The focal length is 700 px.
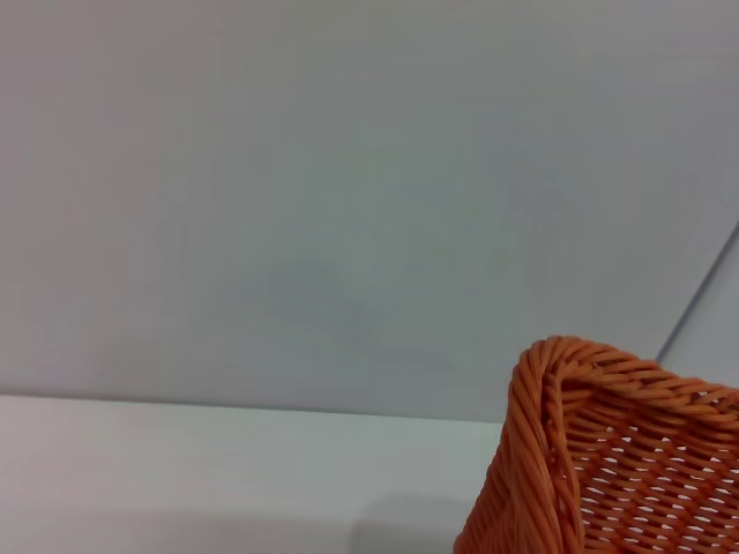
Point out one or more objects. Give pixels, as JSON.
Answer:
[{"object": "orange basket", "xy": [602, 461]}]

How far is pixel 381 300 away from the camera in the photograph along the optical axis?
37.5 centimetres

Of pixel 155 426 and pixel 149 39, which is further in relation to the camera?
pixel 155 426

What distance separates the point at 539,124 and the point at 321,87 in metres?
0.10

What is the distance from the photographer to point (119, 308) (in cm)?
35.5

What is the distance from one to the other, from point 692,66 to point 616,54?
38 mm

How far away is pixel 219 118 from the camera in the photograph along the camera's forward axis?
0.988 ft

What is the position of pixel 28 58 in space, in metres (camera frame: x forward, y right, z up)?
(0.277, -0.130, 0.087)

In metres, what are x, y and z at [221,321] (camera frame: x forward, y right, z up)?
(0.368, -0.074, -0.022)

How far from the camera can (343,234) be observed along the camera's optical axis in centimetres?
34.6

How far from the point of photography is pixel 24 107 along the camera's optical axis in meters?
0.29

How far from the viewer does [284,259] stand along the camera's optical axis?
0.35 metres

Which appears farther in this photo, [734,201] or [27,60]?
[734,201]

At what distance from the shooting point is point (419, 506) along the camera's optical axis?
0.38 meters

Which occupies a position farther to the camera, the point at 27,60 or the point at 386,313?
the point at 386,313

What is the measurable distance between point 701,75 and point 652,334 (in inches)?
6.41

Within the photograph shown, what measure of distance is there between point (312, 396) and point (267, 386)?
0.03m

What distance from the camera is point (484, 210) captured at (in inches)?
13.80
